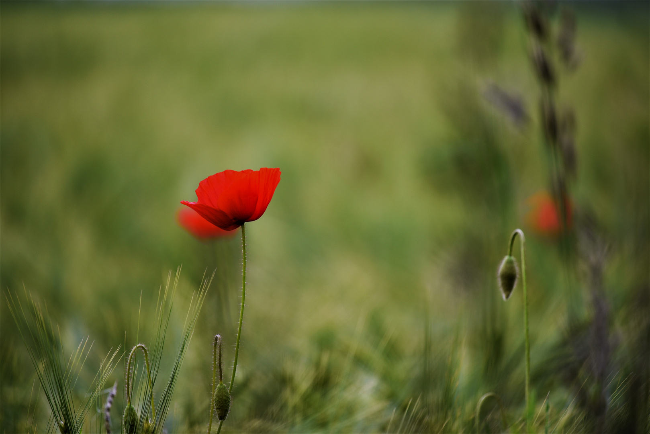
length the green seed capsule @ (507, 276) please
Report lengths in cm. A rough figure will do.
2 cm
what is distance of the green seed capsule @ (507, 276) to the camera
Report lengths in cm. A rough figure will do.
26 cm
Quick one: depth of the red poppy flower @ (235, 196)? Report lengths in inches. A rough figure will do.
9 in
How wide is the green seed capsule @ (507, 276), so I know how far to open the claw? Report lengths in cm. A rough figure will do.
1 cm
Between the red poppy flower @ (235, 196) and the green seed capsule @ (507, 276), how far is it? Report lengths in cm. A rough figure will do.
15 cm
